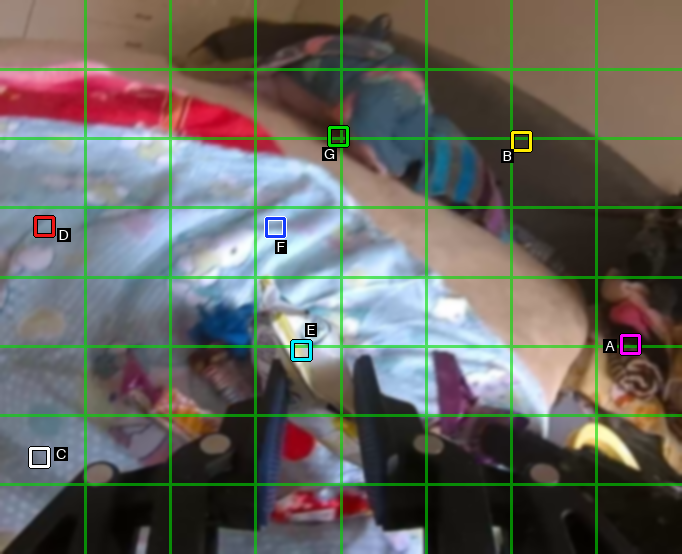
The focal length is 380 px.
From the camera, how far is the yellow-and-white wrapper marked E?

12.8cm.

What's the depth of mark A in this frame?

90.4cm.

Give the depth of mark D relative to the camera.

25.1cm.

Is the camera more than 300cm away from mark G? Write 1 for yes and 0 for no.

0

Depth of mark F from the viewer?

44.4cm.

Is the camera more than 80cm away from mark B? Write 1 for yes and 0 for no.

1

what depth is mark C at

13.3cm.

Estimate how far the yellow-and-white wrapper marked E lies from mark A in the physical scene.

119.9cm.

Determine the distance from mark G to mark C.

136.7cm.

